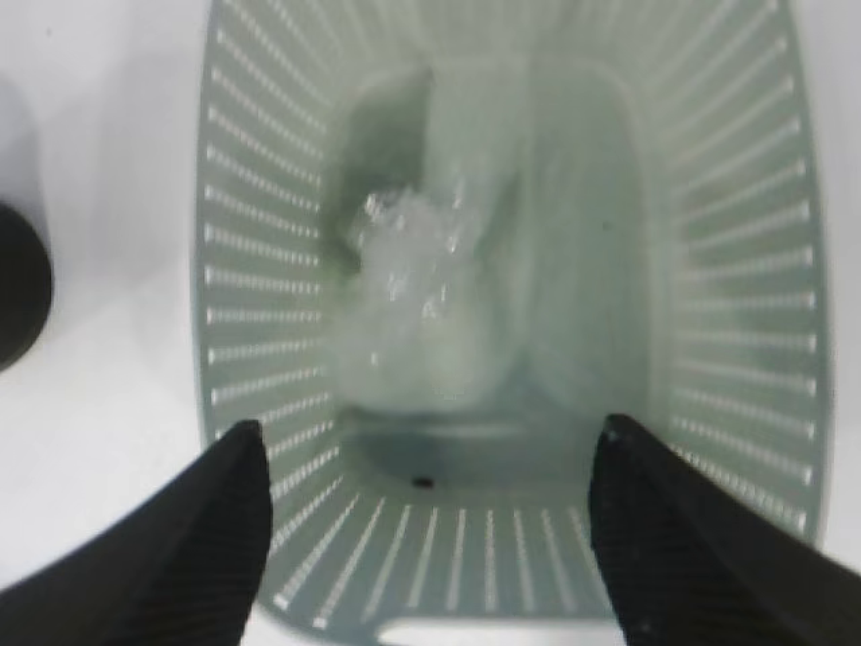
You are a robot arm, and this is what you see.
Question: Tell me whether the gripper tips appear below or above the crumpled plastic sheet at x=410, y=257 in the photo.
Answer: Below

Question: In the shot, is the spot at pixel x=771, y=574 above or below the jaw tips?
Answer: Below

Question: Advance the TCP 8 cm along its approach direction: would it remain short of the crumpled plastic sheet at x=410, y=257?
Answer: Yes

